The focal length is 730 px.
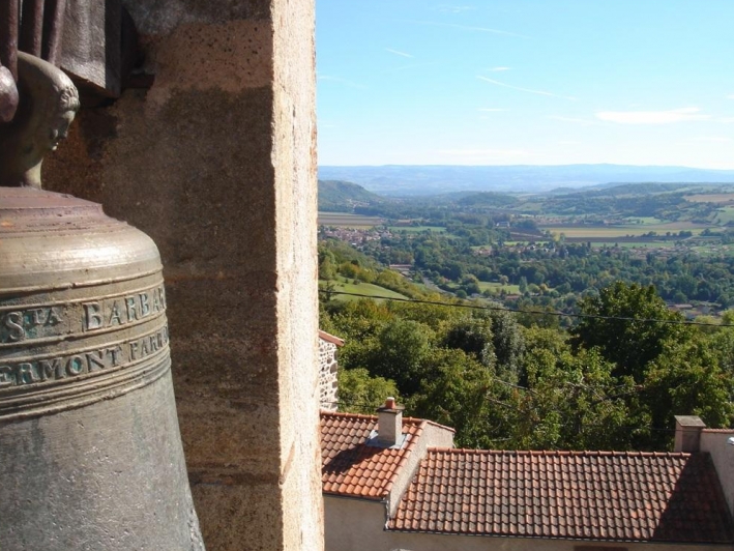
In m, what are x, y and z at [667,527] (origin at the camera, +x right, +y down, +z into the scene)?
(3.96, 3.32, 9.62)

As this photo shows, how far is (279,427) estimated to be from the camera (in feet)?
6.62

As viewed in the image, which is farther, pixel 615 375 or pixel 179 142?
pixel 615 375

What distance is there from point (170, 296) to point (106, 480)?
765mm

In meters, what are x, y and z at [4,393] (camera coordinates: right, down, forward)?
(-0.58, 0.19, 1.17)

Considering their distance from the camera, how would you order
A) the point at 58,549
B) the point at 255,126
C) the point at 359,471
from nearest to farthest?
the point at 58,549, the point at 255,126, the point at 359,471

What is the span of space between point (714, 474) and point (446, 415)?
831cm

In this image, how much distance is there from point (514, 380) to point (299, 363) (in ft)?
78.1

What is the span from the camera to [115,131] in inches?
77.9

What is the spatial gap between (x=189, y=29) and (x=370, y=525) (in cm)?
886

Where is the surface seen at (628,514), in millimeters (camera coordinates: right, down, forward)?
(3520, 3207, 9811)

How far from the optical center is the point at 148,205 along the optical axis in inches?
77.8

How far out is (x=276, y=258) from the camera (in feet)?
6.41

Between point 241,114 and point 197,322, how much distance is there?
58 cm

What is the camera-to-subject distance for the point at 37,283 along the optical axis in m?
1.19

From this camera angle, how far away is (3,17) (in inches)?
51.1

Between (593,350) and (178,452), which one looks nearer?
(178,452)

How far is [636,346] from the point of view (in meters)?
24.4

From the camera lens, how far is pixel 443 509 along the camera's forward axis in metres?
10.1

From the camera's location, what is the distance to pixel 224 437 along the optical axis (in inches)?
80.5

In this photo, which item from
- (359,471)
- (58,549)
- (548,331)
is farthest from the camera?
(548,331)

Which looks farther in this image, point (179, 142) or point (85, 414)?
point (179, 142)

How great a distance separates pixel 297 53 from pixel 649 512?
31.0 feet
